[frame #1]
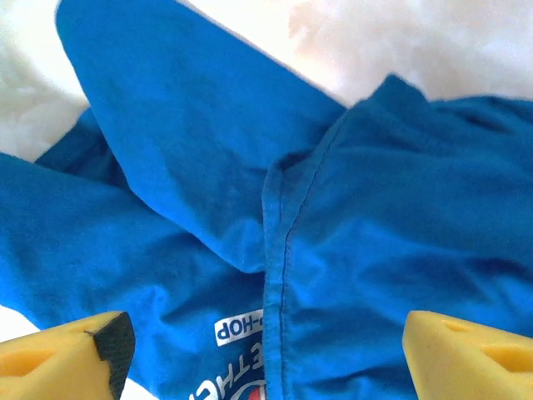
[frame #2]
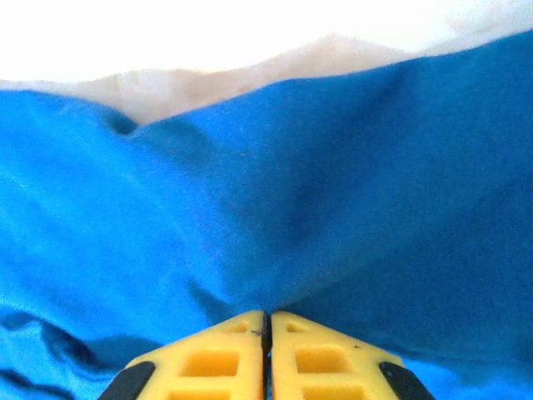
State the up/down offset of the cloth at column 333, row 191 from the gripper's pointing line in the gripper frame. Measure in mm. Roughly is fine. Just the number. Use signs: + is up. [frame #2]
35
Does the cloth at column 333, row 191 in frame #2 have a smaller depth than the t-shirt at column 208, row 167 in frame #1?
Yes
